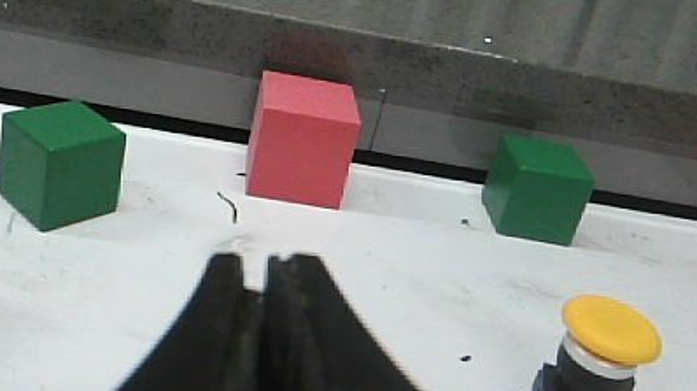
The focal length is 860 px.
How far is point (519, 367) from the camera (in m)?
0.426
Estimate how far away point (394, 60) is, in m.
0.564
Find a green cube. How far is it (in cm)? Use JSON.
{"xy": [60, 158], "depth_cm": 43.6}
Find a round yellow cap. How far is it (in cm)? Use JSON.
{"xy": [613, 330], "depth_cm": 33.7}
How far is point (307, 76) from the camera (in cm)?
56.9
